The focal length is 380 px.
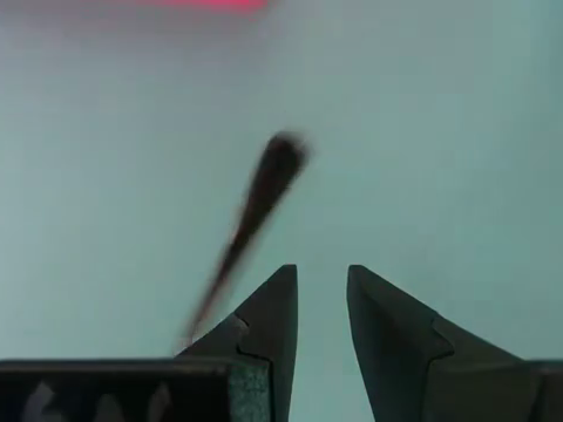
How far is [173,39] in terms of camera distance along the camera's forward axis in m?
0.157

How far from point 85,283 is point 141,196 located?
4.8cm

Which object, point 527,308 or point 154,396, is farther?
point 527,308

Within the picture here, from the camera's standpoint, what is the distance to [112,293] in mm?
172

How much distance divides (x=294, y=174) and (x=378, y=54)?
6.0 centimetres

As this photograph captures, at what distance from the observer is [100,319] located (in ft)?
0.569

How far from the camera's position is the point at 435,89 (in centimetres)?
15.8

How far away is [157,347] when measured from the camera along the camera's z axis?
0.174 metres

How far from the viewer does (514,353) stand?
0.171 meters

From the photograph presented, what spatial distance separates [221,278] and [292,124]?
0.243 feet

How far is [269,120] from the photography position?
16.1cm

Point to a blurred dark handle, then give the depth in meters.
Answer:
[262, 201], 0.165 meters

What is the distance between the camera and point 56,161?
0.542 feet

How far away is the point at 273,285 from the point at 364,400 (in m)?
0.118

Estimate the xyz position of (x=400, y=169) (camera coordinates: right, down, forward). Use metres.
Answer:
(0.051, -0.018, 0.162)

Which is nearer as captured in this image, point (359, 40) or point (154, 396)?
point (154, 396)

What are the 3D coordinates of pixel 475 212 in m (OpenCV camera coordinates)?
(0.085, 0.001, 0.164)
